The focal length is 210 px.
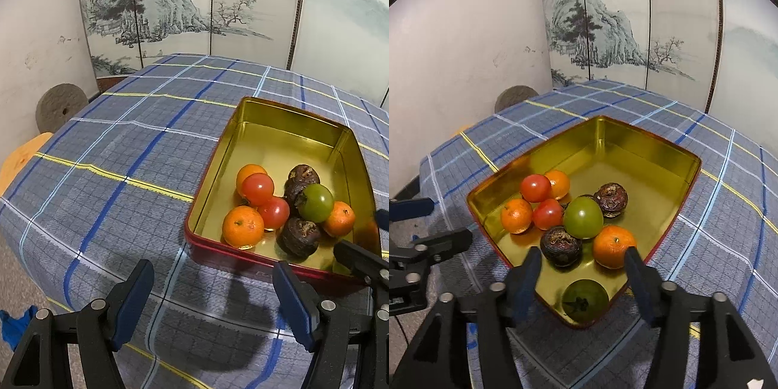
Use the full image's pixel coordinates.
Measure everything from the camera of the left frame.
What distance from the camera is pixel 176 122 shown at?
1.055 feet

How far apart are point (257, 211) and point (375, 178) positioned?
24.7 cm

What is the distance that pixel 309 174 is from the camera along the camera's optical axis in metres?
0.21

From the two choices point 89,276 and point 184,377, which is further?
point 89,276

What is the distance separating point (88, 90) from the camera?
4.728 ft

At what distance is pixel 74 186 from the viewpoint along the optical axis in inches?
9.82

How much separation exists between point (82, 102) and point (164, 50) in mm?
753

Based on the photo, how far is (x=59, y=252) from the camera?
192mm

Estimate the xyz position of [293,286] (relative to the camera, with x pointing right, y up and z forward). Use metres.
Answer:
(0.045, -0.042, 0.080)

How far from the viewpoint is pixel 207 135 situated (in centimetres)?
29.6

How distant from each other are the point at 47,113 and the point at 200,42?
110.3cm

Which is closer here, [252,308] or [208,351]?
[208,351]

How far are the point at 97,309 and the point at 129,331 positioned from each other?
16 mm

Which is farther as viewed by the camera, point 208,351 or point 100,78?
point 100,78

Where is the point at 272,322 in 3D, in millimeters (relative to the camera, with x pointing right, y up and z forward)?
(64, -109, 143)

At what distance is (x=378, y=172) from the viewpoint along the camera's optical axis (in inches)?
9.73

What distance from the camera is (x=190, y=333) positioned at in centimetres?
14.3

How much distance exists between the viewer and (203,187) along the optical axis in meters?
0.18

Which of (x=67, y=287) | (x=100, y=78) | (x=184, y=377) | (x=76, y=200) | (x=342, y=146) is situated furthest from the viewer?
(x=100, y=78)

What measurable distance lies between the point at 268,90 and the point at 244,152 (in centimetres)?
24.0

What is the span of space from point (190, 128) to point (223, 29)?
3.127 feet

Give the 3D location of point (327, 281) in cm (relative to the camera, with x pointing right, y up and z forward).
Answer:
(10.2, -6.7, 12.6)

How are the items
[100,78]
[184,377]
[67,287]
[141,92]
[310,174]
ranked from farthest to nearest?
[100,78] → [141,92] → [310,174] → [67,287] → [184,377]
